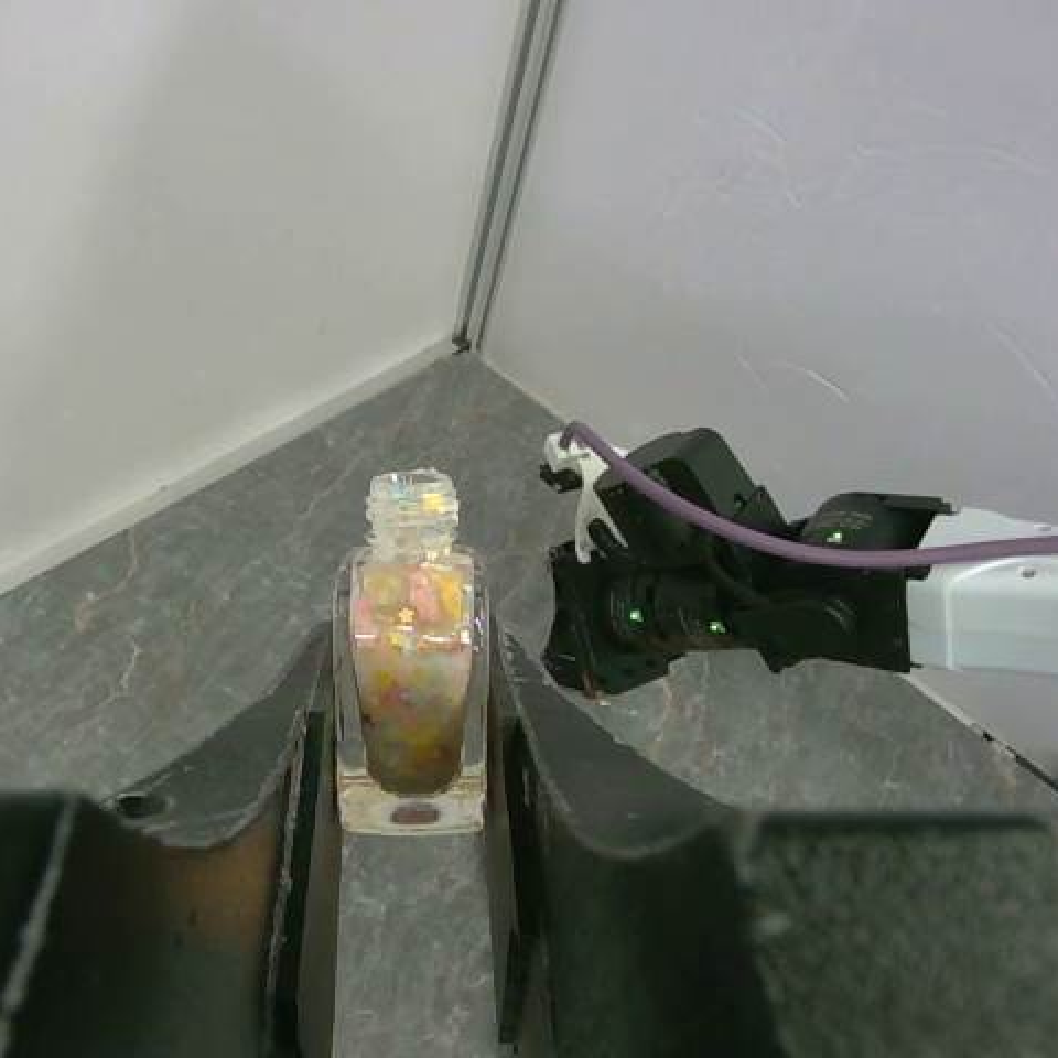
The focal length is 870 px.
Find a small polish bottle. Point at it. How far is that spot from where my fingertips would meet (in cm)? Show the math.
Where the fingertips would meet: at (419, 640), depth ≈ 14.9 cm
Small polish bottle: at (408, 600), depth ≈ 11.1 cm
Forward = object depth − fingertip depth = 11.1 − 14.9 = -3.8 cm
Right of the fingertips ≈ -0.1 cm
Down from the fingertips ≈ -1.0 cm
Distance = √(forward² + right² + down²) = √((-3.8)² + (-0.1)² + (-1.0)²) = 3.9 cm
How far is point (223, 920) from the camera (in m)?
0.06
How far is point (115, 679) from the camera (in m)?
0.64
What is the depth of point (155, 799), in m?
0.08
